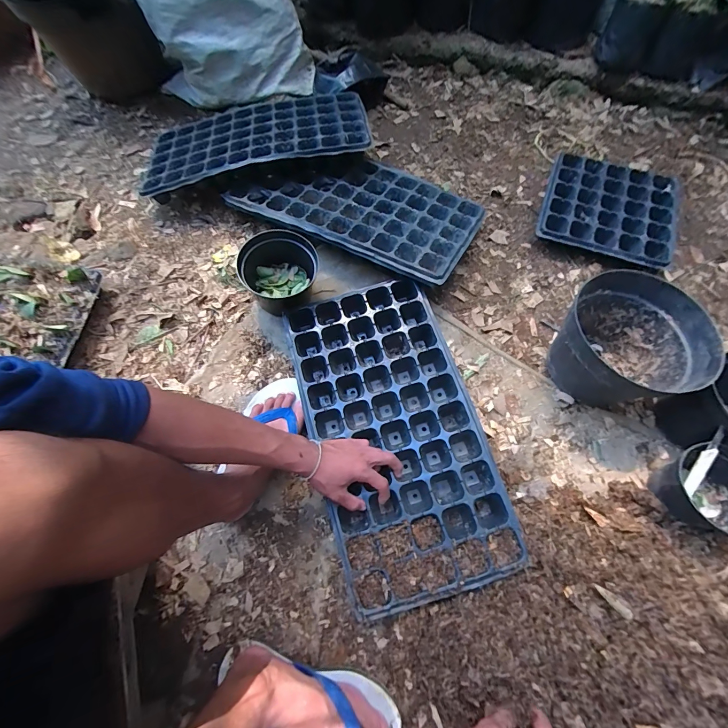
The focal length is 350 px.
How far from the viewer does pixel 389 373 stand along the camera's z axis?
63.1 centimetres

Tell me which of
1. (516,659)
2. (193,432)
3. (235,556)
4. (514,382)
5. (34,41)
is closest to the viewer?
(193,432)

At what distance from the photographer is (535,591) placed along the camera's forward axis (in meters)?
0.52

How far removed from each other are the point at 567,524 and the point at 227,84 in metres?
1.26

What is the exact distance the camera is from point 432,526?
550mm

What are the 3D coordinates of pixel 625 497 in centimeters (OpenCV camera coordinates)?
(42.9, 21.9, 57.1)

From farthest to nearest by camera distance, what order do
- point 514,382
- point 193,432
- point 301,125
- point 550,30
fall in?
point 550,30 → point 301,125 → point 514,382 → point 193,432

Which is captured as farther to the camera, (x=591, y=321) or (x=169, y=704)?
(x=591, y=321)

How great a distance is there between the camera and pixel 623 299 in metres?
0.62

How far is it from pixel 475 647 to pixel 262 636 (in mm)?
321

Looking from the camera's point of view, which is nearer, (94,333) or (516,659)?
(516,659)

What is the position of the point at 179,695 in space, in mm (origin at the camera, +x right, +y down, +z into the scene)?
(-268, 483, 506)

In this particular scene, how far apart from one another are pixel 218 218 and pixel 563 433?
87.6 centimetres

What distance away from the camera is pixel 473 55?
0.94 metres

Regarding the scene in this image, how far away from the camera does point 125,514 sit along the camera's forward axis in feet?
0.91

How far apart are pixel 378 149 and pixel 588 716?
114.6 cm

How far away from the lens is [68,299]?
27.43 inches

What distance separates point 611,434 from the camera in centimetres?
62.9

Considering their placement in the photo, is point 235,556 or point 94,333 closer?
point 235,556

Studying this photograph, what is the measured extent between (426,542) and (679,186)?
39.12 inches

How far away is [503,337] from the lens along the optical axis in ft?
2.32

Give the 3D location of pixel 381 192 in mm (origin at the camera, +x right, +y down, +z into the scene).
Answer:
(40, -384, 775)

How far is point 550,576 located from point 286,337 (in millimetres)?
594
